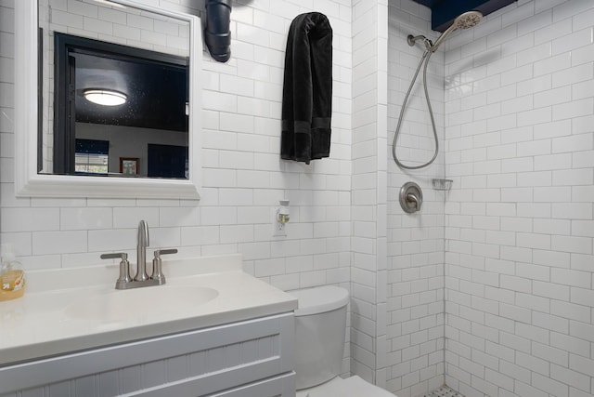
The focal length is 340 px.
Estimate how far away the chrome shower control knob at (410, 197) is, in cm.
210.0
